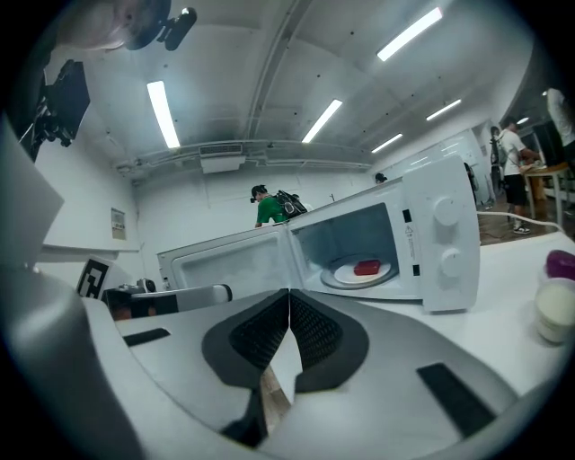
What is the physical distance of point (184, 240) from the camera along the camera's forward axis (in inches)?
96.88

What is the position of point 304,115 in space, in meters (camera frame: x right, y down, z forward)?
(0.372, -2.634, 2.739)

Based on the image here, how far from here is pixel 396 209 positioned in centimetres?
19.4

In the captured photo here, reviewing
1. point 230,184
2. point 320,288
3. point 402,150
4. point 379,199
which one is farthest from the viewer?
point 402,150

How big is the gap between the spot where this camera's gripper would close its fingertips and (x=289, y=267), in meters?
0.297

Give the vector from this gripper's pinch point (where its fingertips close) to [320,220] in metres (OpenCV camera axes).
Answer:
(0.083, -0.062, 0.215)

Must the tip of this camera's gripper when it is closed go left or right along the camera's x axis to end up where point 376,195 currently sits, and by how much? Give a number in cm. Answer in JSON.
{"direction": "right", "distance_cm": 16.5}

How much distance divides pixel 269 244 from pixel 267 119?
3.336m

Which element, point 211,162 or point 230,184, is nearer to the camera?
point 211,162

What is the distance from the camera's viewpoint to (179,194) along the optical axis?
254.4 centimetres

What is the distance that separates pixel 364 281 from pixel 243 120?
318.7 centimetres

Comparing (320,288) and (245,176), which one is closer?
(320,288)

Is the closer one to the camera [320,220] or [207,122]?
[320,220]

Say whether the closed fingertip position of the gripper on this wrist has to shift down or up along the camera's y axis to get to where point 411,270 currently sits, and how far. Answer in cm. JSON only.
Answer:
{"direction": "down", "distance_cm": 3.0}

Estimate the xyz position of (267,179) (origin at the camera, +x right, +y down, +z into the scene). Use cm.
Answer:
(-57.4, -121.1, 349.6)

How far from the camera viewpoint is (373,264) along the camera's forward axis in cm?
30.1

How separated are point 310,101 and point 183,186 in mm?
3429

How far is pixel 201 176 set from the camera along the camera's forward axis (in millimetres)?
2817

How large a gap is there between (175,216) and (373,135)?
6380mm

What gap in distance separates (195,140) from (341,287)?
137.20 inches

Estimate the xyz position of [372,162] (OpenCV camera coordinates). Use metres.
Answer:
(3.532, -2.629, 4.886)

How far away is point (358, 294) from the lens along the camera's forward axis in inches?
10.68

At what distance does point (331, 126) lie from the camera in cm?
321.1

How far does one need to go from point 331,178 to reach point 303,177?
1.163 meters

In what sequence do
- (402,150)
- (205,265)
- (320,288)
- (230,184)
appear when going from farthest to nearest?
(402,150) > (230,184) > (320,288) > (205,265)

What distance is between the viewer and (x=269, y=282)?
357mm

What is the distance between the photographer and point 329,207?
0.295m
